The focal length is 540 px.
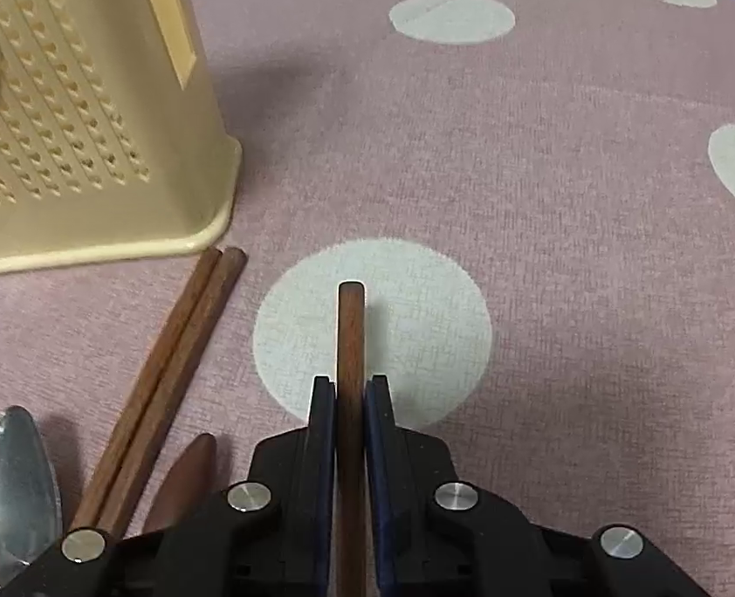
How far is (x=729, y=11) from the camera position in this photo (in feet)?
0.86

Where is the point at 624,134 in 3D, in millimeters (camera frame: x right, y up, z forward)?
(108, 66, 199)

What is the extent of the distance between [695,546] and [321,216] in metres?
0.16

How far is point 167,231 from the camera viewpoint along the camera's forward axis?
179 millimetres

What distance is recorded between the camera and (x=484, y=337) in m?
0.15

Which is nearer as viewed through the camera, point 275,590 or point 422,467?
point 275,590

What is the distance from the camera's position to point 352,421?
0.12m

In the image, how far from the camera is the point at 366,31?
0.868 ft

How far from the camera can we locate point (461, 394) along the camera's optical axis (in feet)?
0.48

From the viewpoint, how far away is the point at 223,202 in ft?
0.63

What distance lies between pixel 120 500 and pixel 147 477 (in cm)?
1.1

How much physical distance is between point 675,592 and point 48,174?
0.19m

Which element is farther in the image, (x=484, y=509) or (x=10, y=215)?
(x=10, y=215)

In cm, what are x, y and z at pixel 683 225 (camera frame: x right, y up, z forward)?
(11.4, 2.4, 16.9)

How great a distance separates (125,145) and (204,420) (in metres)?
0.09

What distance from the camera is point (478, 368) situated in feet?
0.49

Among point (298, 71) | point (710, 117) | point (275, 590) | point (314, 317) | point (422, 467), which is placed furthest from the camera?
point (298, 71)

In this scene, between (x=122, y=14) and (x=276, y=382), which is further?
(x=276, y=382)

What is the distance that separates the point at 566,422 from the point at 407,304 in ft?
0.20

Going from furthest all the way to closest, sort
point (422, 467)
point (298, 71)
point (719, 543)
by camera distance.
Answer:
1. point (298, 71)
2. point (719, 543)
3. point (422, 467)

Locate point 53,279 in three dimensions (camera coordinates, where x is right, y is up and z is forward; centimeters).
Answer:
(-12.3, 0.5, 18.5)

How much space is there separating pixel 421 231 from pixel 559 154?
0.221 ft

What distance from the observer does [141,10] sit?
0.12 metres
